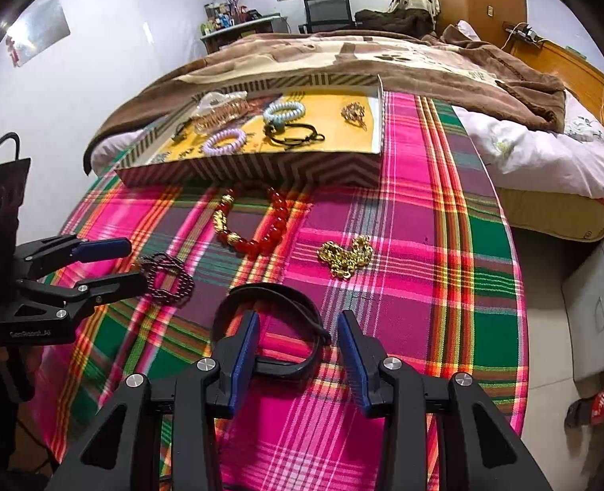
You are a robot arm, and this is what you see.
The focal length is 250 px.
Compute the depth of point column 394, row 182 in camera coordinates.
193 millimeters.
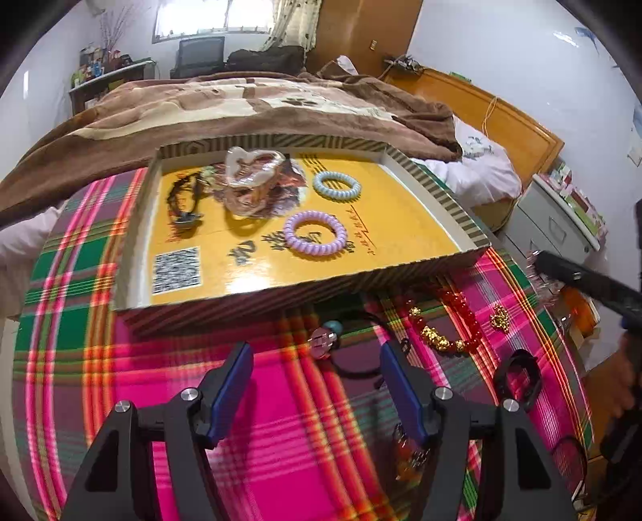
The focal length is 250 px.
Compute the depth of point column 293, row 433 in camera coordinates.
116 millimeters.
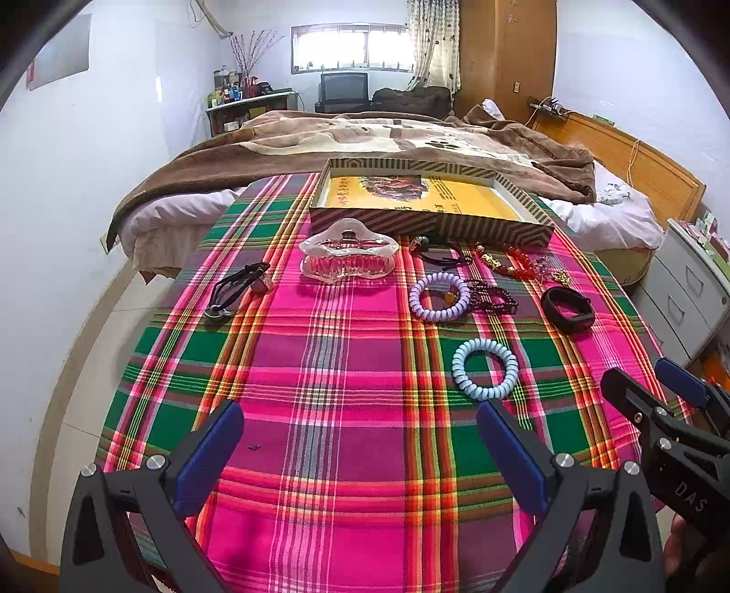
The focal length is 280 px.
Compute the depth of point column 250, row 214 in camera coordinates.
371 millimeters.
